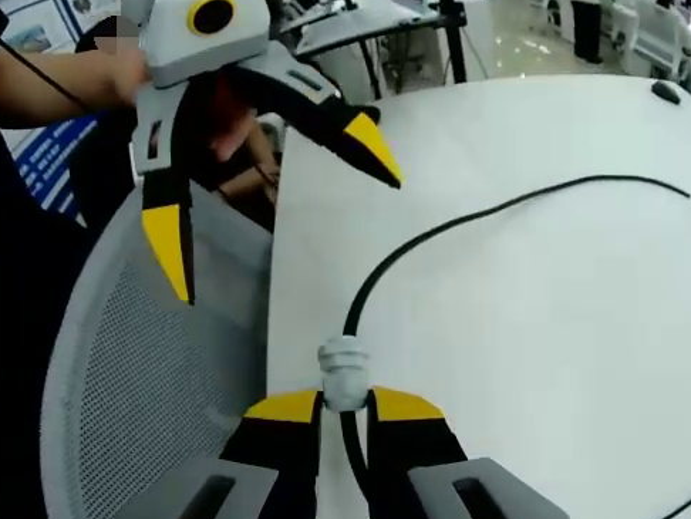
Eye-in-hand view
**What is the Euclidean distance between the gland at (344, 370) and pixel (304, 253), in inches?**
About 8.8 inches

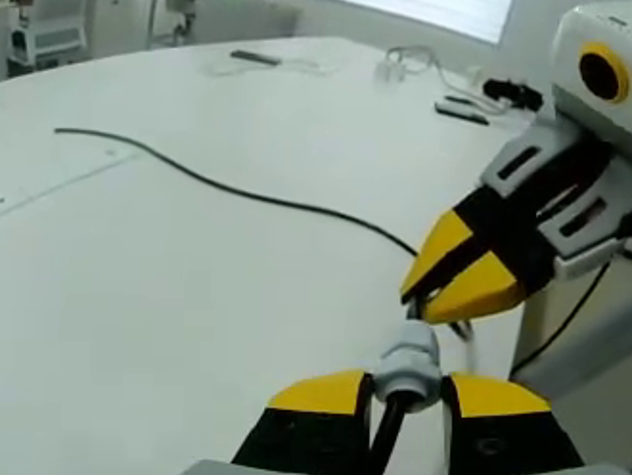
**What is the Euclidean distance between pixel (546, 58) and the gland at (410, 366), in inches?**
About 93.1 inches

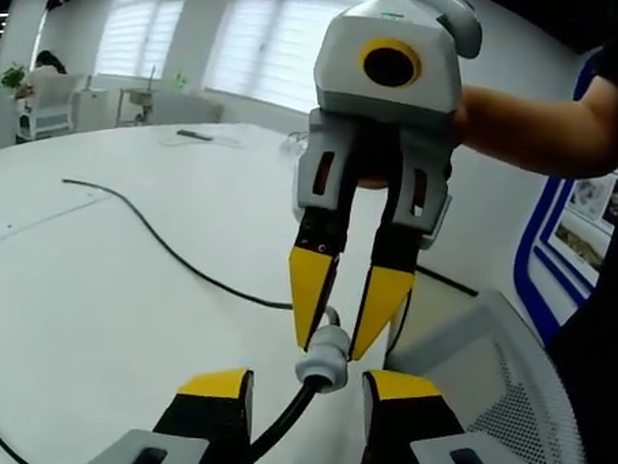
**What is the Euclidean distance between pixel (415, 106) and pixel (211, 29), in inches?**
About 131.1 inches

